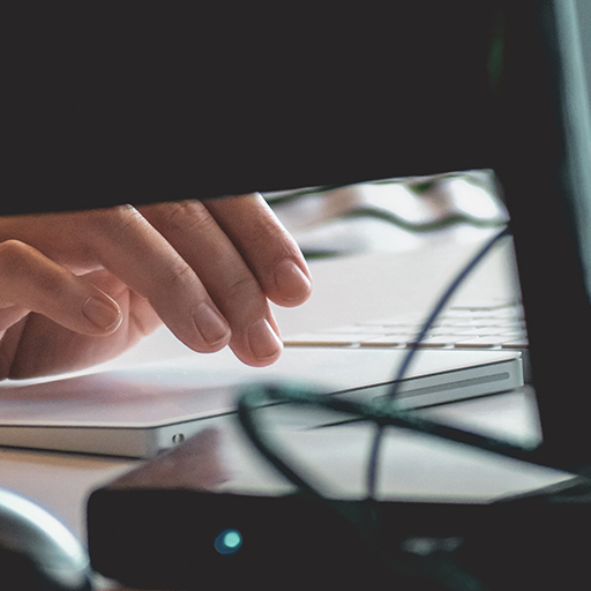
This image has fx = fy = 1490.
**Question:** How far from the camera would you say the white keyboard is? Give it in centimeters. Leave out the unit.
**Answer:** 50.8

